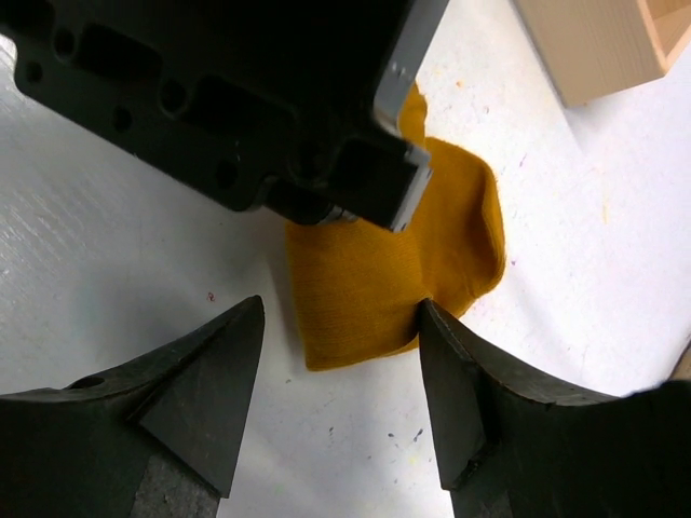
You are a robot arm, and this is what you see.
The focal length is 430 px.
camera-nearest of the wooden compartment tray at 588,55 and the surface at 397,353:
the surface at 397,353
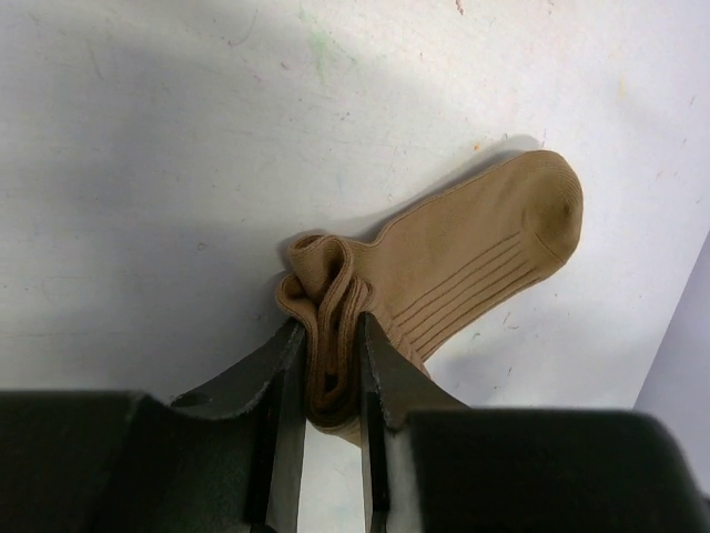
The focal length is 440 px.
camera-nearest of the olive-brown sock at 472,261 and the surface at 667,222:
the olive-brown sock at 472,261
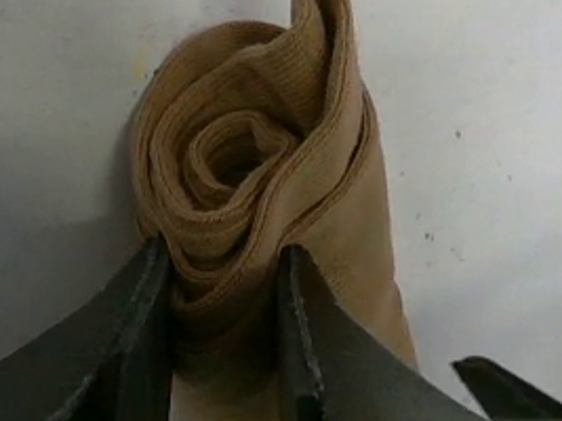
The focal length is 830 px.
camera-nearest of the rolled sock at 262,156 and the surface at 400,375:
the surface at 400,375
